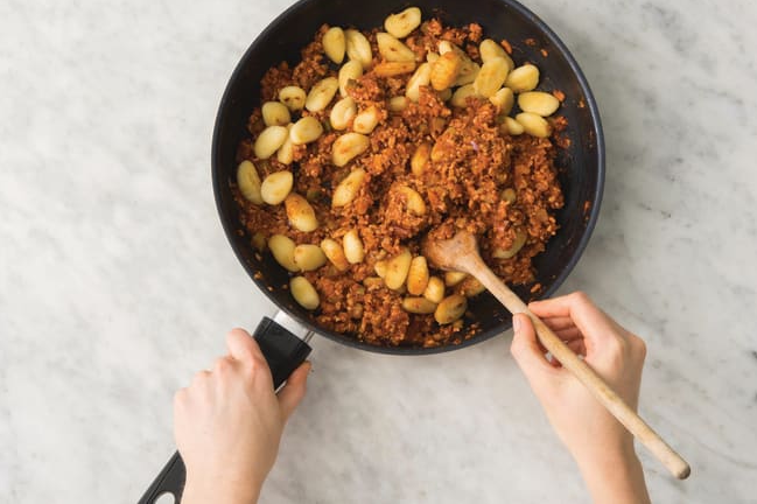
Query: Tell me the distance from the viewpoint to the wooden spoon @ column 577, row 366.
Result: Approximately 33.2 inches.
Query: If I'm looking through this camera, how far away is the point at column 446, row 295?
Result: Approximately 38.4 inches.
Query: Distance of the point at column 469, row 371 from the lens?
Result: Approximately 39.9 inches.
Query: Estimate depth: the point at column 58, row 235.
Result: Approximately 40.3 inches.
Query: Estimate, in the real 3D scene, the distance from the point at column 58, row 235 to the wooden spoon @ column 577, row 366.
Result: Approximately 18.1 inches.
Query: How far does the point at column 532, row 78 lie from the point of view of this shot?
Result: Approximately 38.9 inches.
